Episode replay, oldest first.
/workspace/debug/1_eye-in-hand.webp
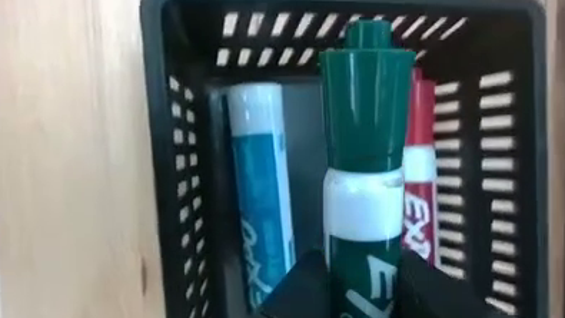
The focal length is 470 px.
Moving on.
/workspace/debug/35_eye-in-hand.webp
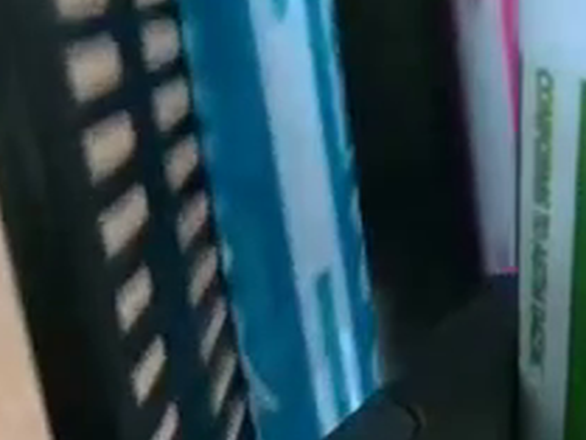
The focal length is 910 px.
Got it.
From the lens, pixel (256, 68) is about 0.10 meters away.
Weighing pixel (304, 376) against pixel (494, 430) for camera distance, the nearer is pixel (494, 430).
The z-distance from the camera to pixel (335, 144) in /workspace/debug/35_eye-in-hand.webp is 0.11 meters.
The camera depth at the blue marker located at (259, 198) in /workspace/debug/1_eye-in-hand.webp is 0.15 meters.
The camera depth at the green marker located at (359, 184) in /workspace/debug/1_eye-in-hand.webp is 0.09 meters.
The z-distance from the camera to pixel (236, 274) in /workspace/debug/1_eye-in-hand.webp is 0.17 meters.
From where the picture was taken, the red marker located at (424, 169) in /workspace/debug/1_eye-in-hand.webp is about 0.16 meters away.
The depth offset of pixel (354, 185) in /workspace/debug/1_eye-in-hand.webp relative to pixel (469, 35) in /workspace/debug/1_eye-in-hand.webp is -0.05 meters.
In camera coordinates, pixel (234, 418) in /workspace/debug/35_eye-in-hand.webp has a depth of 0.11 meters.
